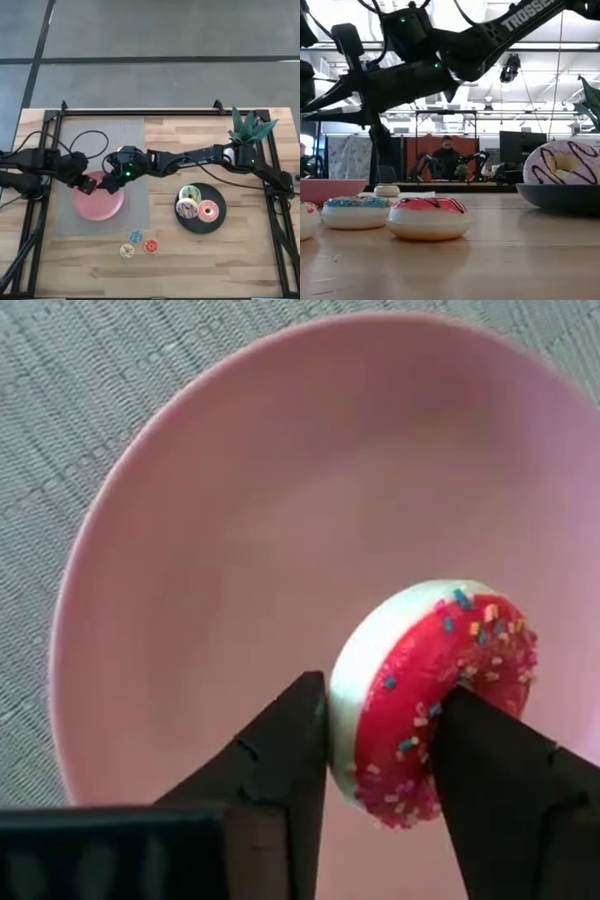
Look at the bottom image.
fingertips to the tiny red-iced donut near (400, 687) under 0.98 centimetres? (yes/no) no
